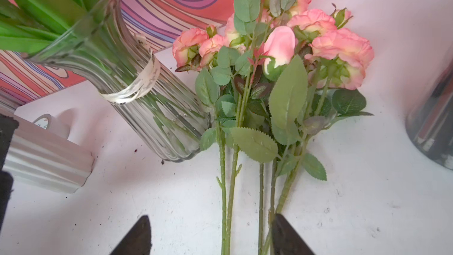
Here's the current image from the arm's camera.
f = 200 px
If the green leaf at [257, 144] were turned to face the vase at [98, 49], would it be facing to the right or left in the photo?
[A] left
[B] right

[A] left

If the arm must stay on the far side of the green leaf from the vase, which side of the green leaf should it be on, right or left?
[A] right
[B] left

[A] right

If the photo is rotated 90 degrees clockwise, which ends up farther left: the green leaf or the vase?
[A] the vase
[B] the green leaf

[B] the green leaf

